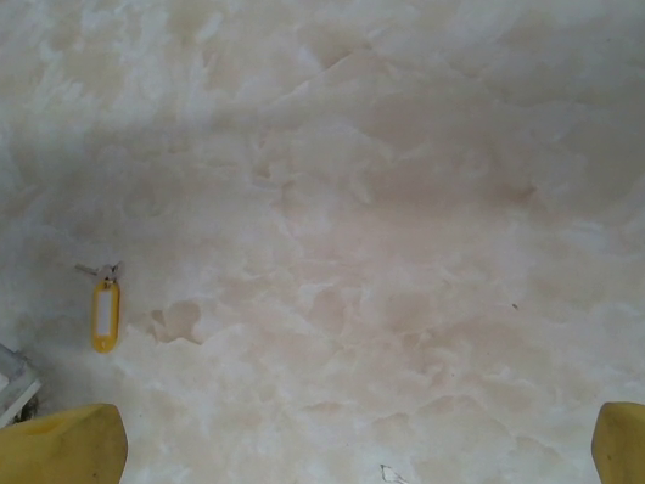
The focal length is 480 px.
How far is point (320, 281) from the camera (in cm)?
27.0
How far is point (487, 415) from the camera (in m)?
0.23
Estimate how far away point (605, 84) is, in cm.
23.0
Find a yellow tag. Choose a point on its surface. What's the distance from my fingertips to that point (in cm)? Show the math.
Where the fingertips would meet: pixel (360, 426), depth ≈ 9.3 cm
Yellow tag: pixel (106, 290), depth ≈ 32.6 cm
Forward = object depth - fingertip depth = 32.6 - 9.3 = 23.3 cm
Right of the fingertips ≈ -17.2 cm
Down from the fingertips ≈ -0.5 cm
Total distance = √(forward² + right² + down²) = √(23.3² + (-17.2)² + (-0.5)²) = 29.0 cm
